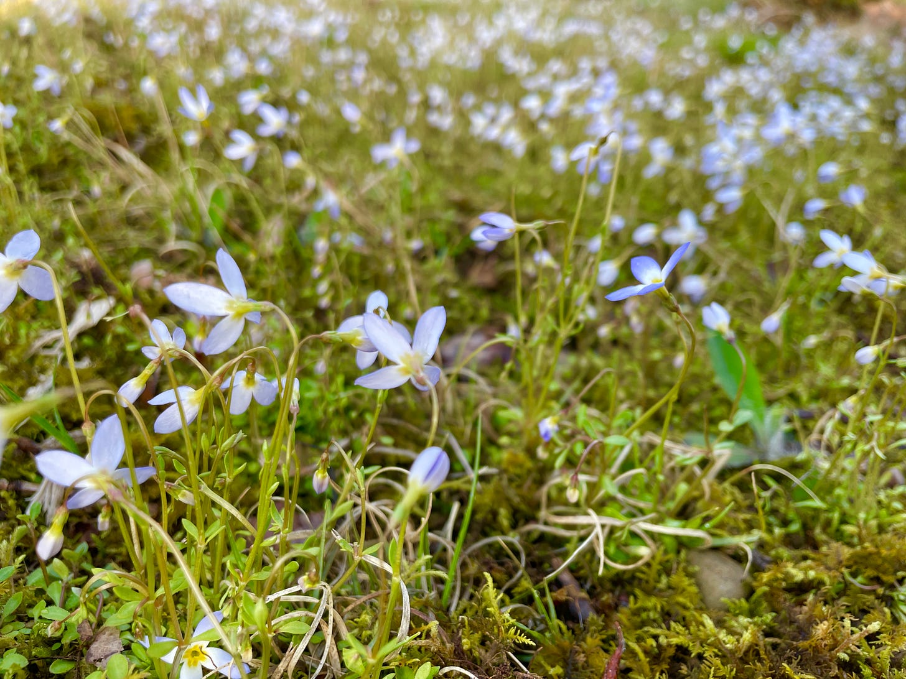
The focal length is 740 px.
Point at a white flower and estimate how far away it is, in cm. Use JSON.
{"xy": [93, 469], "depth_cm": 7.5}
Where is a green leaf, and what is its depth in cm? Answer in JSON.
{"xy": [734, 375], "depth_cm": 14.0}
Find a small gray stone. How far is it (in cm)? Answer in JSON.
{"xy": [717, 577], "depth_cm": 11.6}
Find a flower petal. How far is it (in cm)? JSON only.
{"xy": [200, 299], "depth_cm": 8.4}
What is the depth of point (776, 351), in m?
0.17
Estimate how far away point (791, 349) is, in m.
0.17
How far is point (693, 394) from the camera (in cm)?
15.8
